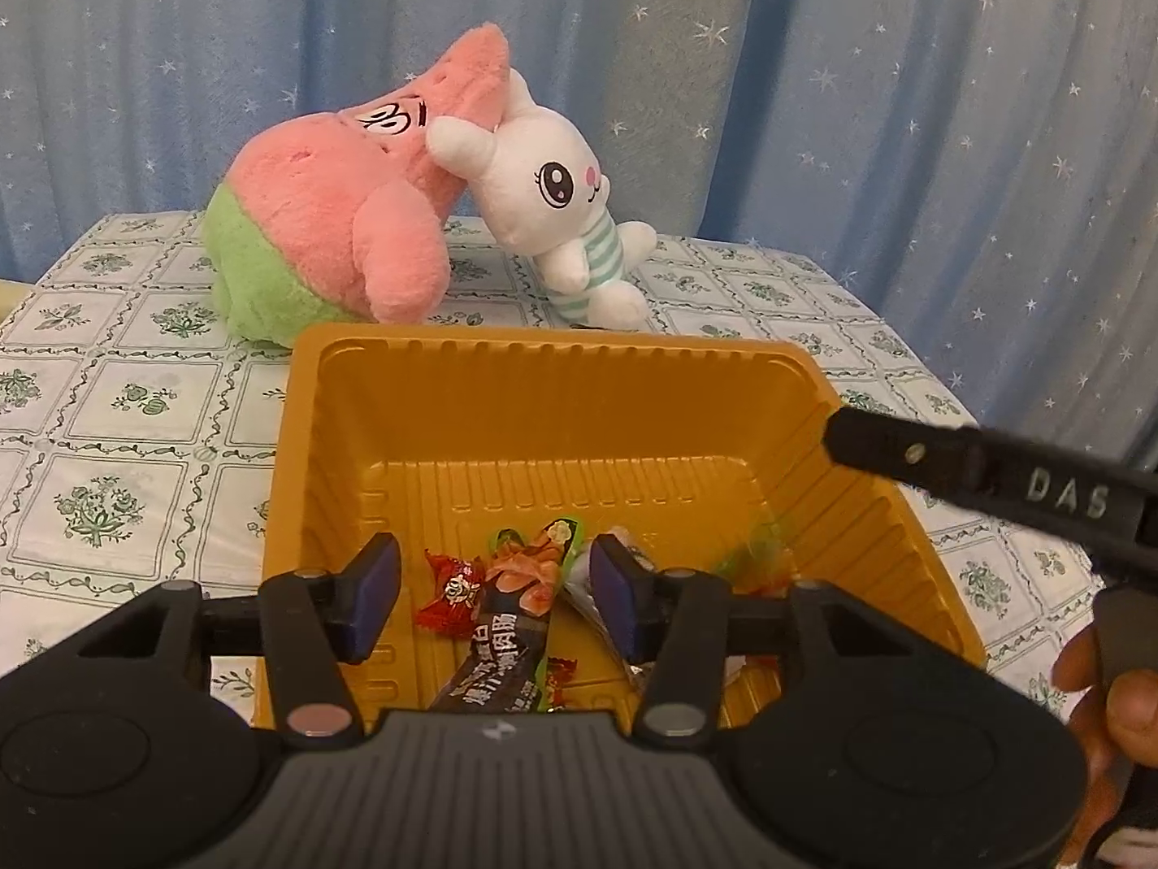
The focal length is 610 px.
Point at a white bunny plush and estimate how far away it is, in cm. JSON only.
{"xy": [535, 175], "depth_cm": 35.0}
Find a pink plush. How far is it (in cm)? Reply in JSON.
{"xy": [349, 194], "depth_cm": 30.9}
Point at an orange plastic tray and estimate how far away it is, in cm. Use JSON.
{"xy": [435, 436], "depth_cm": 29.8}
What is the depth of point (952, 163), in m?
0.59
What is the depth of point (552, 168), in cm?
35.5
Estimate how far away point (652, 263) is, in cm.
54.7
